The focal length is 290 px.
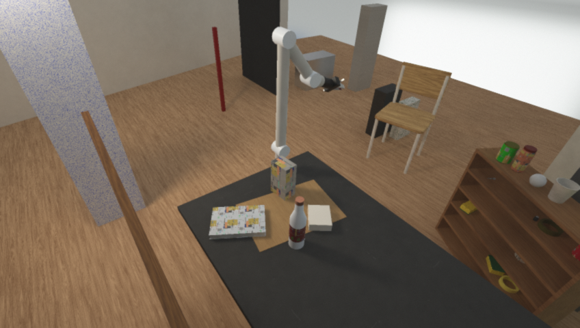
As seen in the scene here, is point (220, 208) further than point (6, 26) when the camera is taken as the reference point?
No

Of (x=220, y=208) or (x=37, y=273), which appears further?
(x=37, y=273)

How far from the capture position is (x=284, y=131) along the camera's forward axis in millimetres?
1306

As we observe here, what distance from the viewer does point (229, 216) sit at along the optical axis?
1161mm

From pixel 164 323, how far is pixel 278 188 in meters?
1.017

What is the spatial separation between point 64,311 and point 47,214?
88.1 centimetres

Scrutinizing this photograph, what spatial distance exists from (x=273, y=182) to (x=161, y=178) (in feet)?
5.241

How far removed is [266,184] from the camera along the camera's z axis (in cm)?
136.9

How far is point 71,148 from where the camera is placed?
66.55 inches

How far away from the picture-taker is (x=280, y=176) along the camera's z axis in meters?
1.227

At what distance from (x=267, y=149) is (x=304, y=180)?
5.058 feet

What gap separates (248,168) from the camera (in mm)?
2646

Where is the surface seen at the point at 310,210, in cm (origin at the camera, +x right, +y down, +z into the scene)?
(8.3, 19.4, 118.9)

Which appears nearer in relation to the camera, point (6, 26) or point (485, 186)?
point (6, 26)

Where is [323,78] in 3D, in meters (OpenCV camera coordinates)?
(0.150, -0.379, 1.272)

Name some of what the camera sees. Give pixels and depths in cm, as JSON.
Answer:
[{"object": "book", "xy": [237, 222], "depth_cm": 114.0}, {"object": "bottle", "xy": [297, 225], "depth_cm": 99.6}, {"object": "box", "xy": [319, 218], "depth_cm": 115.8}]

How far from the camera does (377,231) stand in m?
1.166

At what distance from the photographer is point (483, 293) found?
0.969 meters
